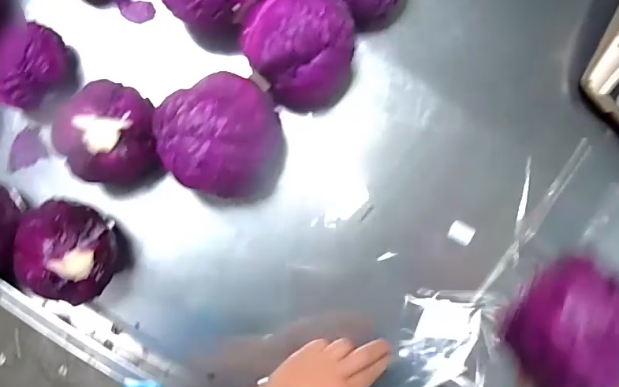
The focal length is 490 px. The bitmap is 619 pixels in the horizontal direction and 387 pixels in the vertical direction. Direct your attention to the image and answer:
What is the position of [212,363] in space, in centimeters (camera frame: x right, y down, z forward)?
(-10.7, 18.2, 49.7)

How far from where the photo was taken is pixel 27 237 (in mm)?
397

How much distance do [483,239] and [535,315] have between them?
234mm

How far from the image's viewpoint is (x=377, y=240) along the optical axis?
1.685 feet

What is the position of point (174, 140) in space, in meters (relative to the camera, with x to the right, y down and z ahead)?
(-0.111, -0.046, 0.394)

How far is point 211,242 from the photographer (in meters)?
0.506

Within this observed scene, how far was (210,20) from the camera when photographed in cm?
42.5

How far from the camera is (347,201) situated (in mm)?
509

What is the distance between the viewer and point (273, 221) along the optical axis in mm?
508

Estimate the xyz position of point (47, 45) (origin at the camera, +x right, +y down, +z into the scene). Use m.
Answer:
(-0.261, -0.163, 0.430)

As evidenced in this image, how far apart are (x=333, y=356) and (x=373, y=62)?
1.016ft

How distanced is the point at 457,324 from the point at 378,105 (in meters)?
0.255

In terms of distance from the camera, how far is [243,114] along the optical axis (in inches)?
15.75

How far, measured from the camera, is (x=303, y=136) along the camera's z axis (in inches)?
20.05

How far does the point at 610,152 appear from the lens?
0.518 meters

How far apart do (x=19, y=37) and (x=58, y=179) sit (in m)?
0.166
